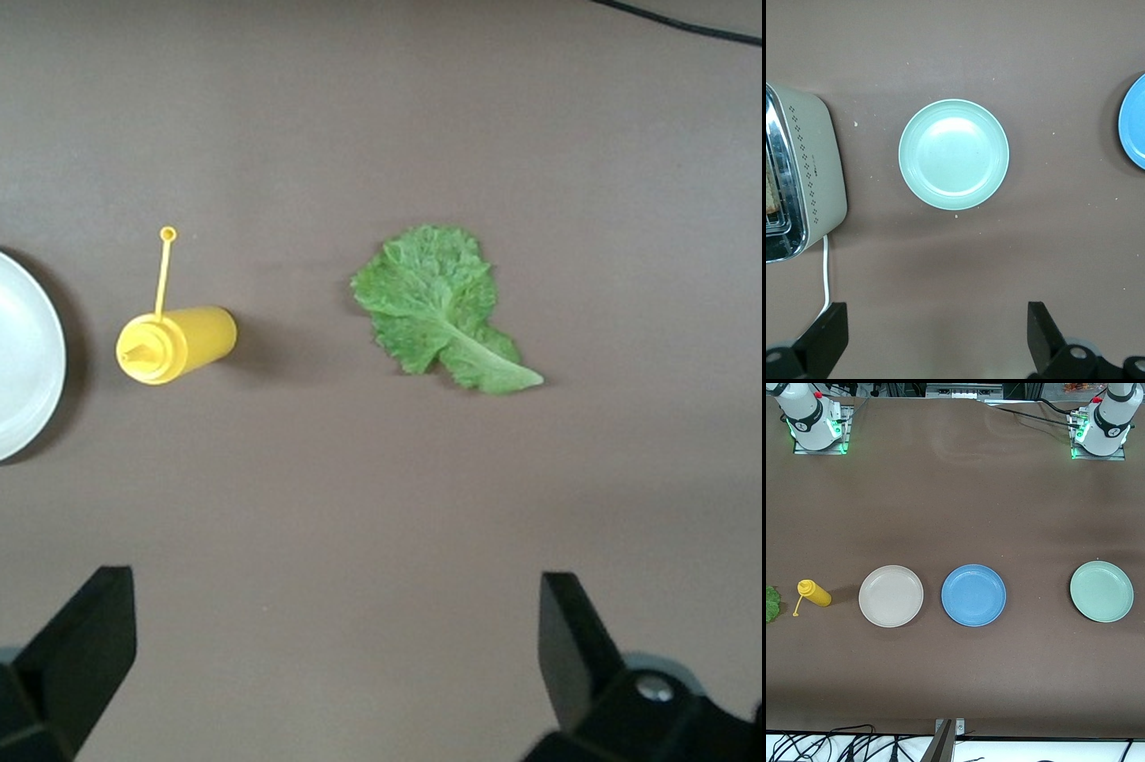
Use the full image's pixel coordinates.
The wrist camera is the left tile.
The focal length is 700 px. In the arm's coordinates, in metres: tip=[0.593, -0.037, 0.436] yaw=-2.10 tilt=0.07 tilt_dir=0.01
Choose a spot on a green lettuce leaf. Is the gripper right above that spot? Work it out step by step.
Green lettuce leaf: at (437, 315)
Going straight down, the gripper lands at: (391, 376)
Offset right in the image ≈ 0.040 m
Offset up in the image ≈ 0.052 m
Image right, in the arm's axes = (cos(yaw), sin(yaw)) = (cos(-2.10), sin(-2.10)) = (-0.505, -0.863)
Image up, in the arm's axes = (-sin(yaw), cos(yaw)) = (0.863, -0.505)
Move = offset right × image right + offset up × image up = 0.040 × (-0.505, -0.863) + 0.052 × (0.863, -0.505) = (0.025, -0.061) m
Goal = tip + move = (0.593, -0.037) + (0.025, -0.061) = (0.618, -0.098) m
Distance to move = √(0.025² + (-0.061)²) = 0.066 m
Lined up (within 0.02 m)? 0.066 ≥ 0.02, so no
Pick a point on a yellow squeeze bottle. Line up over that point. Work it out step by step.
Yellow squeeze bottle: at (178, 345)
Going straight down, the gripper lands at: (391, 376)
Offset right in the image ≈ -0.138 m
Offset up in the image ≈ 0.038 m
Image right, in the arm's axes = (cos(yaw), sin(yaw)) = (cos(-2.10), sin(-2.10)) = (-0.505, -0.863)
Image up, in the arm's axes = (-sin(yaw), cos(yaw)) = (0.863, -0.505)
Move = offset right × image right + offset up × image up = -0.138 × (-0.505, -0.863) + 0.038 × (0.863, -0.505) = (0.102, 0.100) m
Goal = tip + move = (0.593, -0.037) + (0.102, 0.100) = (0.695, 0.063) m
Distance to move = √(0.102² + 0.100²) = 0.143 m
Lined up already (within 0.02 m)? 0.143 ≥ 0.02, so no
